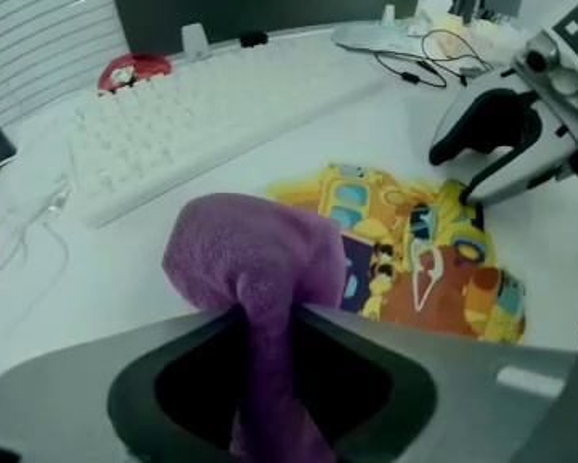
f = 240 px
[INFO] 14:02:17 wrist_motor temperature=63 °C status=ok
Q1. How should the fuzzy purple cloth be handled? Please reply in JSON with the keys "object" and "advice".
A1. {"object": "purple cloth", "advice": "Pinch a fold firmly, lift it slowly, and keep the loose ends from catching on nearby things."}

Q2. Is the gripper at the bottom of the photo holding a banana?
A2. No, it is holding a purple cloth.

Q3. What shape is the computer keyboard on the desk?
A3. A long rectangle

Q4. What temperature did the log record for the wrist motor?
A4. 63 °C

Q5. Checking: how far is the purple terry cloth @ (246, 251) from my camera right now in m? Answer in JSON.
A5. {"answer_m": 0.105}

